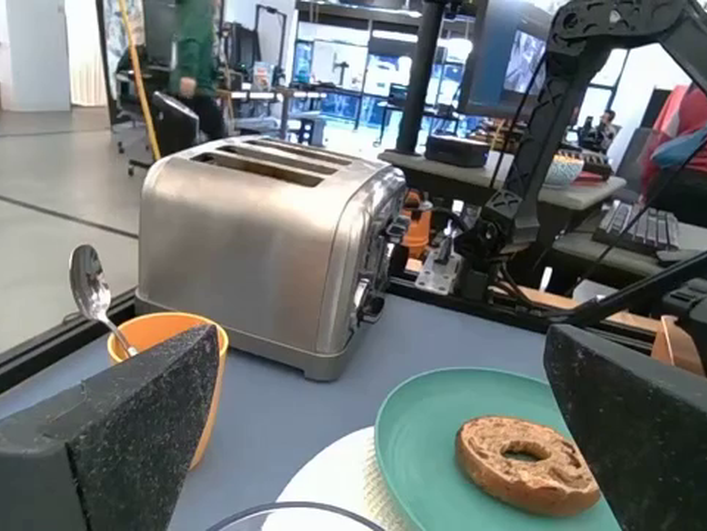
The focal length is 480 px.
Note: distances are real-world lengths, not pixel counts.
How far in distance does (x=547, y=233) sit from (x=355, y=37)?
382.9cm

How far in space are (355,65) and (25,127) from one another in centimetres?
357.8

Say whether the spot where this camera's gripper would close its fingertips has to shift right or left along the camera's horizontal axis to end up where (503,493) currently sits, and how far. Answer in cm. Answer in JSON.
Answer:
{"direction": "right", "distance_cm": 10.4}

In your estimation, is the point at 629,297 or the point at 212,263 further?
the point at 629,297

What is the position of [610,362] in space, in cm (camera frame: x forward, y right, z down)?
(8.7, 4.7, 1.8)

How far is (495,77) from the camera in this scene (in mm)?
969

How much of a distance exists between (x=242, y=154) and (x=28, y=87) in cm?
566.1

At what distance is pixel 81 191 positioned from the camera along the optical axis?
3673 mm

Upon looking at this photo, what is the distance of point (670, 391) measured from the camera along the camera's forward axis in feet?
0.25

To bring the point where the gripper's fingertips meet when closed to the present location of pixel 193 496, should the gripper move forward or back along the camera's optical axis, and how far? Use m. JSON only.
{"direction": "forward", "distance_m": 0.227}

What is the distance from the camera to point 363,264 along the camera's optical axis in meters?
0.49

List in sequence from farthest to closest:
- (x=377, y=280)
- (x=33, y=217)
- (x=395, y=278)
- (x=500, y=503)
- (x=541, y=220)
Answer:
(x=33, y=217) > (x=541, y=220) > (x=395, y=278) > (x=377, y=280) > (x=500, y=503)

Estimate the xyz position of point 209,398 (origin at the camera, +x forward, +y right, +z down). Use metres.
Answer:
(0.104, -0.032, 0.029)

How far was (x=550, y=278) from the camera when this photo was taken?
39.28 inches

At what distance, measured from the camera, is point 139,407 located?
0.236ft

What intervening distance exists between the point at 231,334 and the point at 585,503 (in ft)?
1.15

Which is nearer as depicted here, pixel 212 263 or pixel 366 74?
pixel 212 263

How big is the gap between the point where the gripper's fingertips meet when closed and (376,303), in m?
0.41

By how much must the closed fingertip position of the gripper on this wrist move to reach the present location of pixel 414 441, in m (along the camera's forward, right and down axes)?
(0.297, 0.044, 0.130)

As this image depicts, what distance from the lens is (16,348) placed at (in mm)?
421

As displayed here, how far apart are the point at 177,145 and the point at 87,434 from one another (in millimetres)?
1492

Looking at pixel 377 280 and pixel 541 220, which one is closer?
pixel 377 280

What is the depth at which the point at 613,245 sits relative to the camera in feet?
3.06

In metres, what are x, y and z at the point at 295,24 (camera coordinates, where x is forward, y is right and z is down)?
(4.356, -0.536, -2.204)

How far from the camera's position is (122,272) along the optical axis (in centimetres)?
254.2

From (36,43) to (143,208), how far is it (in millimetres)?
5699

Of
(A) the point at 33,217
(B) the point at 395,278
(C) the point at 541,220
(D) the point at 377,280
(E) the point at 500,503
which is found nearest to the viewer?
(E) the point at 500,503
